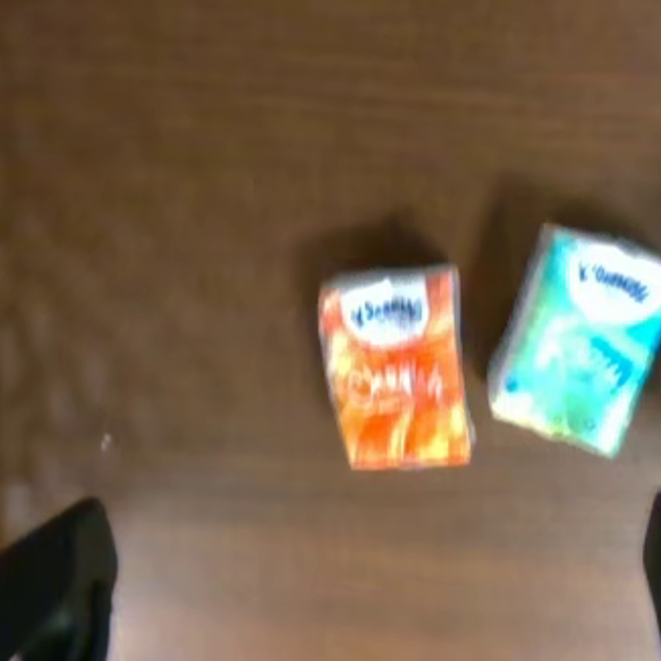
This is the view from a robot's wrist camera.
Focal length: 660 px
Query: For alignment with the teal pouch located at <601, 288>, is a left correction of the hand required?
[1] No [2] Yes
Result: [1]
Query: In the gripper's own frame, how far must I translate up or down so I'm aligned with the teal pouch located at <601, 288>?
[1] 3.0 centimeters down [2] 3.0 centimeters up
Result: [1]
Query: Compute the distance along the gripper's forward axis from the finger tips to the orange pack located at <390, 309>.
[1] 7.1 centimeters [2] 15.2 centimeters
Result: [2]
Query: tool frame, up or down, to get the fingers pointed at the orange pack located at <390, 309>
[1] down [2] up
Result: [1]
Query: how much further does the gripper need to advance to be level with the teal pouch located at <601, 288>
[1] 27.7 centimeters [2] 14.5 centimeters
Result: [2]
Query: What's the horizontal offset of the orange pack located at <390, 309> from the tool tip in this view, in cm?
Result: 0.2 centimeters right.
